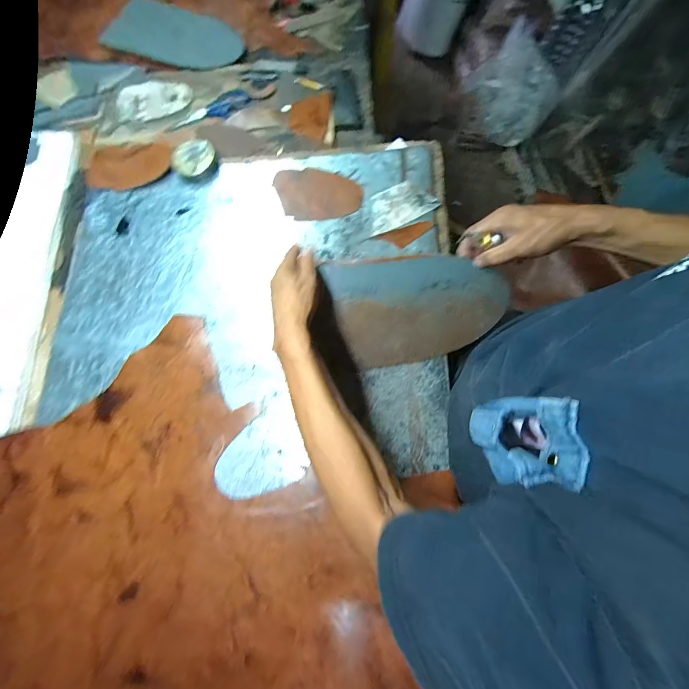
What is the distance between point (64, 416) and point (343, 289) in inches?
18.14

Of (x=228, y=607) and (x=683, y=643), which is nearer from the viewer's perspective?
(x=683, y=643)

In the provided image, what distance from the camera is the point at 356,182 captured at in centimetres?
60.1

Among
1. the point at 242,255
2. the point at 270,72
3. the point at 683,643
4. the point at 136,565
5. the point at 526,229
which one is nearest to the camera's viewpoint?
the point at 683,643

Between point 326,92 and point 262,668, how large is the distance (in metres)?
0.93

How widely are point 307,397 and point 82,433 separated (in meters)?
0.39

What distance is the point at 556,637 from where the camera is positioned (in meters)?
0.15

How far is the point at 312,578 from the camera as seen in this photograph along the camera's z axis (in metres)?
0.45

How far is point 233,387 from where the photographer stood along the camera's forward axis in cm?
52.6

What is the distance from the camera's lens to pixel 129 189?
0.64m

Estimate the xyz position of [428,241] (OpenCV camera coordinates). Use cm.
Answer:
(13.7, -16.9, 56.2)

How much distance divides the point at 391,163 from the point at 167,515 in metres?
0.65

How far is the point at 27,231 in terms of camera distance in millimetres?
622

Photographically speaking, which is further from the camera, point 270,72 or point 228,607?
point 270,72

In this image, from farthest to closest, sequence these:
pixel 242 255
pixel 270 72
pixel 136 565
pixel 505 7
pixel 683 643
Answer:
pixel 505 7, pixel 270 72, pixel 242 255, pixel 136 565, pixel 683 643

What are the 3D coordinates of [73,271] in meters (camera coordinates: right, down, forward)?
(-0.465, -0.124, 0.590)

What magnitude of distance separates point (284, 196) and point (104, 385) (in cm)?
42.4

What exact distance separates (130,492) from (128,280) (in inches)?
13.32

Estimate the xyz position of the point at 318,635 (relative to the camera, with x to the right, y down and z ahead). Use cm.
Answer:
(-3.2, 35.8, 42.2)

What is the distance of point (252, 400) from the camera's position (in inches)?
20.41

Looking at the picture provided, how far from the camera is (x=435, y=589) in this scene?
0.22 m

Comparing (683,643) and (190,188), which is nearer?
(683,643)

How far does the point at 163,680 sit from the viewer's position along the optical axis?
42.1cm
